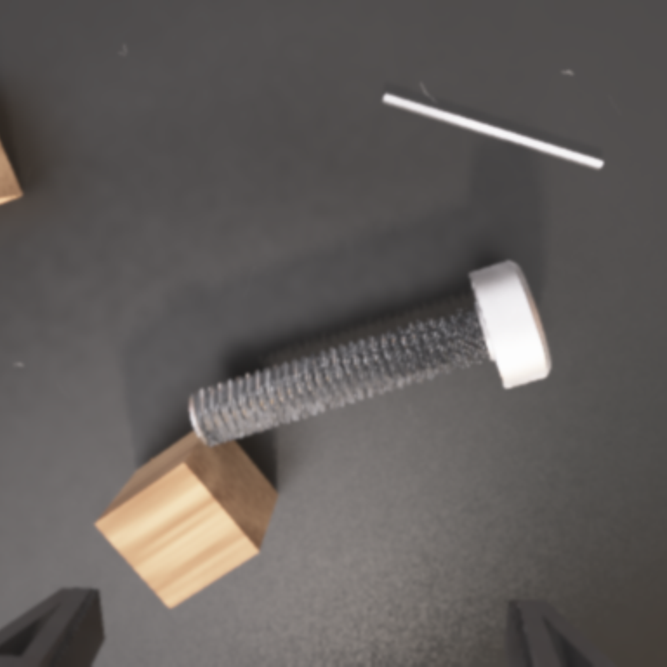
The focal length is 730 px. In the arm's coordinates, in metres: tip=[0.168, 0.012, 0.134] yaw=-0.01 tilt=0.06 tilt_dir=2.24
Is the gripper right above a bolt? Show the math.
Bolt: at (384, 362)
Spot straight below the gripper: (354, 376)
Offset right in the picture ≈ 0.010 m
Offset up in the picture ≈ 0.004 m
Picture right, in the arm's axes = (cos(yaw), sin(yaw)) = (cos(-0.01), sin(-0.01)) = (1.000, -0.010)
Picture up, in the arm's axes = (-sin(yaw), cos(yaw)) = (0.010, 1.000)
Move = offset right × picture right + offset up × picture up = 0.010 × (1.000, -0.010) + 0.004 × (0.010, 1.000) = (0.010, 0.004) m
Goal = tip + move = (0.168, 0.012) + (0.010, 0.004) = (0.178, 0.016) m
Distance to move = √(0.010² + 0.004²) = 0.011 m
Lined up (within 0.02 m)? 0.011 < 0.02, so yes
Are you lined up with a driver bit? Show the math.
Driver bit: at (492, 131)
Spot straight below the gripper: (354, 376)
Offset right in the picture ≈ 0.041 m
Offset up in the picture ≈ 0.075 m
Picture right, in the arm's axes = (cos(yaw), sin(yaw)) = (cos(-0.01), sin(-0.01)) = (1.000, -0.010)
Picture up, in the arm's axes = (-sin(yaw), cos(yaw)) = (0.010, 1.000)
Move = offset right × picture right + offset up × picture up = 0.041 × (1.000, -0.010) + 0.075 × (0.010, 1.000) = (0.042, 0.075) m
Goal = tip + move = (0.168, 0.012) + (0.042, 0.075) = (0.210, 0.087) m
Distance to move = √(0.042² + 0.075²) = 0.086 m
Lined up (within 0.02 m)? 0.086 ≥ 0.02, so no
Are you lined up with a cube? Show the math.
Cube: at (190, 516)
Spot straight below the gripper: (354, 376)
Offset right in the picture ≈ -0.051 m
Offset up in the picture ≈ -0.046 m
Picture right, in the arm's axes = (cos(yaw), sin(yaw)) = (cos(-0.01), sin(-0.01)) = (1.000, -0.010)
Picture up, in the arm's axes = (-sin(yaw), cos(yaw)) = (0.010, 1.000)
Move = offset right × picture right + offset up × picture up = -0.051 × (1.000, -0.010) + (-0.046) × (0.010, 1.000) = (-0.051, -0.045) m
Goal = tip + move = (0.168, 0.012) + (-0.051, -0.045) = (0.117, -0.033) m
Distance to move = √((-0.051)² + (-0.045)²) = 0.068 m
Lined up (within 0.02 m)? 0.068 ≥ 0.02, so no
